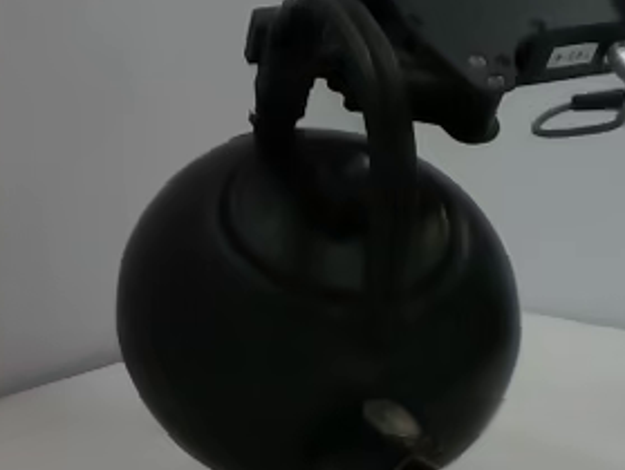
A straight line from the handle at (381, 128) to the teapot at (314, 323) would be 6 cm long.
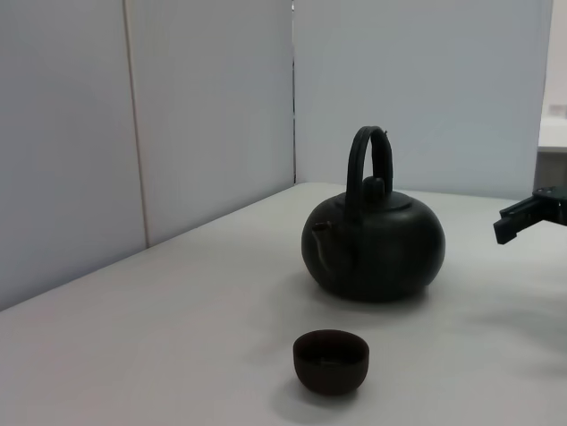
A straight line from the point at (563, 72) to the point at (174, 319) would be 252 cm long.
